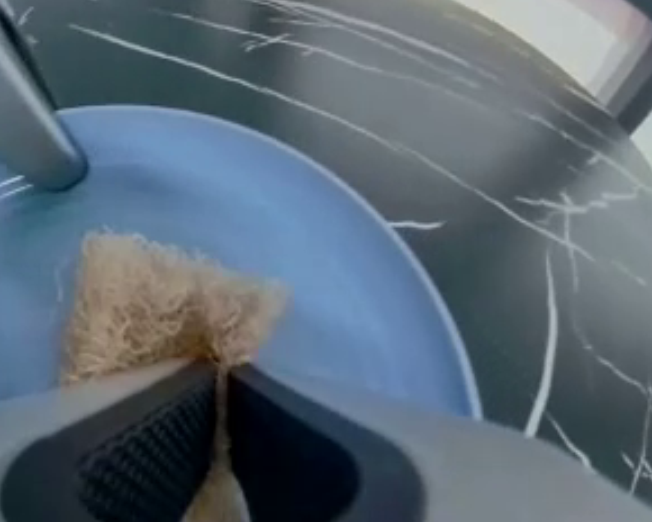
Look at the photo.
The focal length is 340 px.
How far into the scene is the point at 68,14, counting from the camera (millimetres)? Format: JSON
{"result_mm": 196}
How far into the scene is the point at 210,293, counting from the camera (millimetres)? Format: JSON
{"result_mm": 114}
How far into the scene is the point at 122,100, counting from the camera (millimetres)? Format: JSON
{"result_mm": 167}
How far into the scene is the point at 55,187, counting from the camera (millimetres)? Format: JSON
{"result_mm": 112}
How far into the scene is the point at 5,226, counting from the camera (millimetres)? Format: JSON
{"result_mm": 103}
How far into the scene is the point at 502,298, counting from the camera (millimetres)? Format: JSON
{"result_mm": 178}
